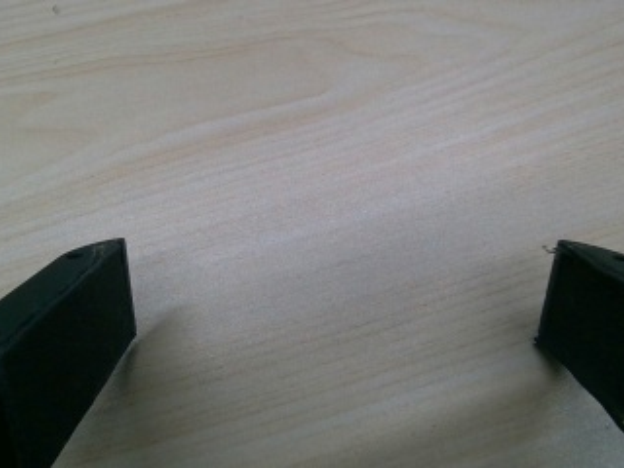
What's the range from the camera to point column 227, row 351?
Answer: 10.2 cm
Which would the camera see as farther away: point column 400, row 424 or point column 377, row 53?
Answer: point column 377, row 53
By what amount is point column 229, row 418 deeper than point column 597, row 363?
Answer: 2.1 cm
